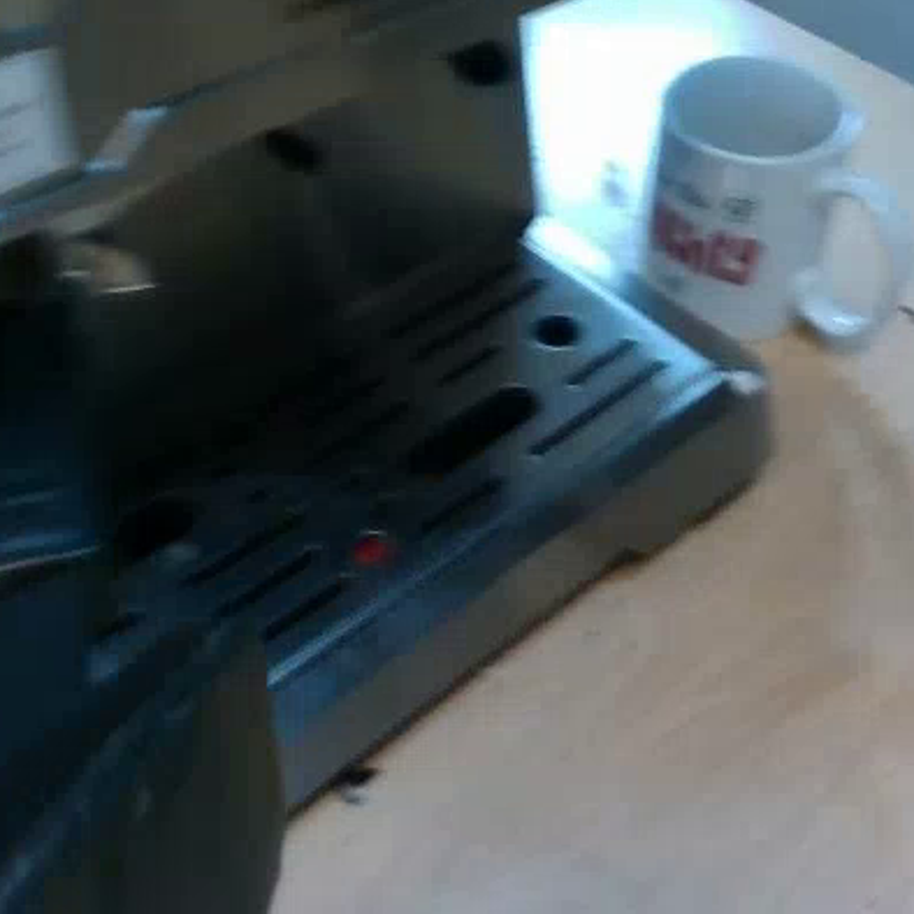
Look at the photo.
The width across the white mug located at <759, 135> works out to 0.098 meters.
The picture puts the steel espresso machine located at <270, 428> at a depth of 0.459 meters.
The camera sees the white mug located at <759, 135> at a depth of 0.607 meters.
